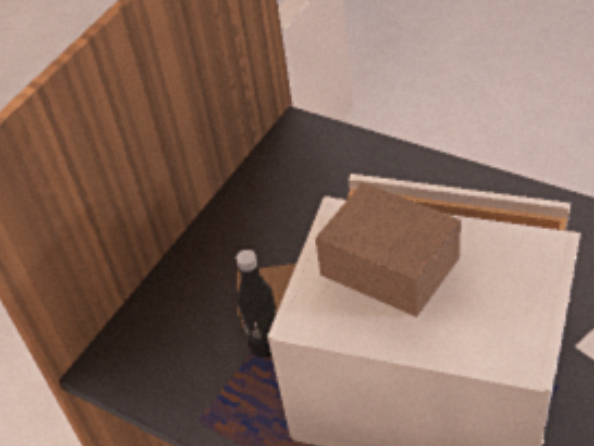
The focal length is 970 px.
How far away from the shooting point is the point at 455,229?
1339mm

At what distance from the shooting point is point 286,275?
1.74 meters

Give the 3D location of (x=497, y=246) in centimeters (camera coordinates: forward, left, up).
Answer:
(140.8, -28.8, -3.6)

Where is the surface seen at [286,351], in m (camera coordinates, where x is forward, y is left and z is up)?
(1.349, 0.015, -0.180)

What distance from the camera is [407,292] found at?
1.31 metres

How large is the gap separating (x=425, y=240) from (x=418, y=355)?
0.515ft

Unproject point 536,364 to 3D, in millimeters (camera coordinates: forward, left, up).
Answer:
(1263, -313, -185)

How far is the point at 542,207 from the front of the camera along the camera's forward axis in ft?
4.86

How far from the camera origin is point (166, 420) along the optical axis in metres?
1.59

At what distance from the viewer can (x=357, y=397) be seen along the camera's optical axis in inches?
54.33

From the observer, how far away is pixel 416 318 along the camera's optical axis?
1335 mm

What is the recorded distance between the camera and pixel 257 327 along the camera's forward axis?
1.59 meters

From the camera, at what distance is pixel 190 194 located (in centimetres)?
186.6
